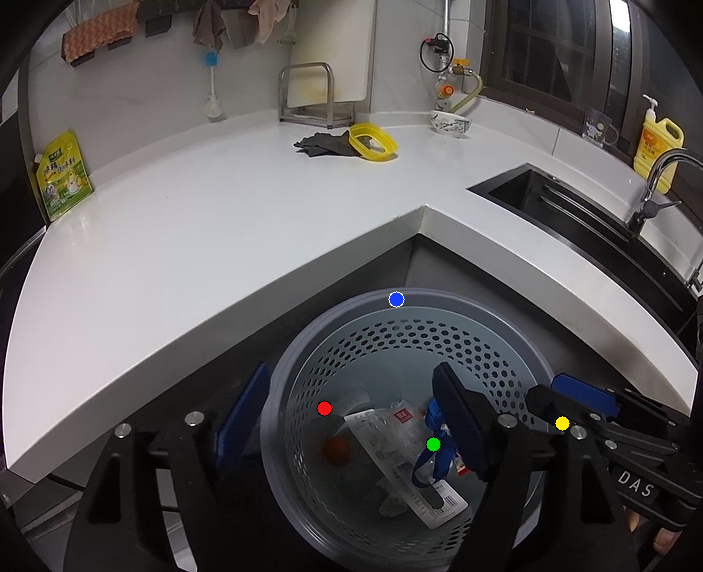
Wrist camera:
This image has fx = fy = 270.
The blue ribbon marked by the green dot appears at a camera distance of twenty-eight centimetres.
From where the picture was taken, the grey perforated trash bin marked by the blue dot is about twenty-six centimetres away.
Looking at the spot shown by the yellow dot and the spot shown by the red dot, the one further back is the spot shown by the red dot.
